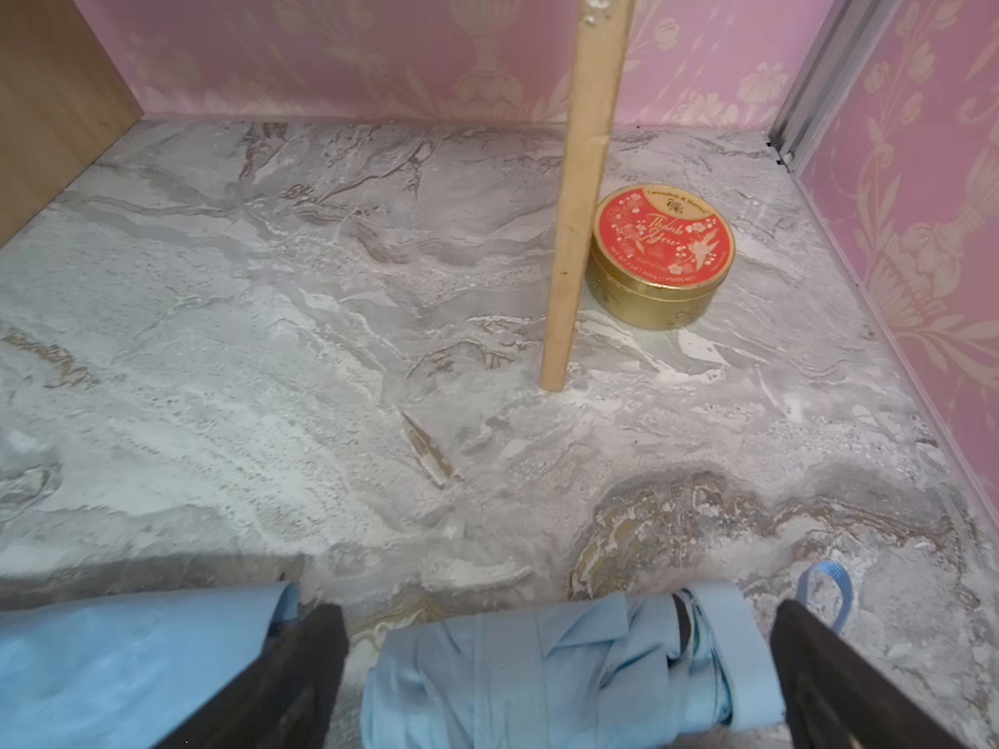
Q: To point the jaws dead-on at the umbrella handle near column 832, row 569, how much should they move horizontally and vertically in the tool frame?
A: right: 142 mm and down: 92 mm
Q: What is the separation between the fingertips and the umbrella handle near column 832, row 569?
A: 195 mm
